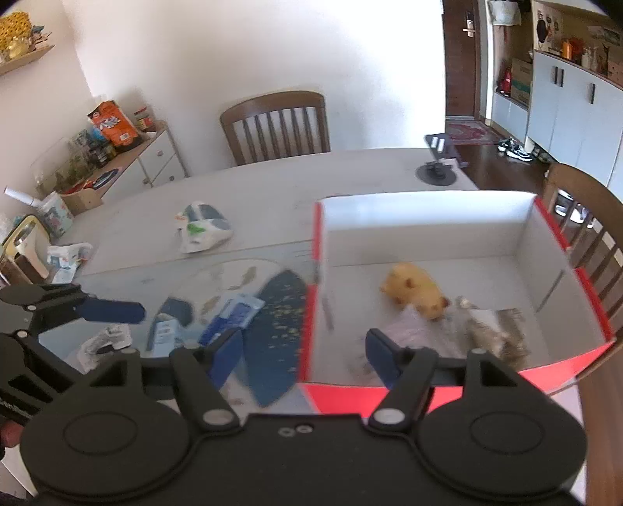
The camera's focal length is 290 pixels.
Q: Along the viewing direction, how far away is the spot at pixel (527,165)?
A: Approximately 176.9 centimetres.
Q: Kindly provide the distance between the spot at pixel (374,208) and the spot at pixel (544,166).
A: Straight line: 254.7 centimetres.
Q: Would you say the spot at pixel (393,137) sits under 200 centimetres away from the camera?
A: yes
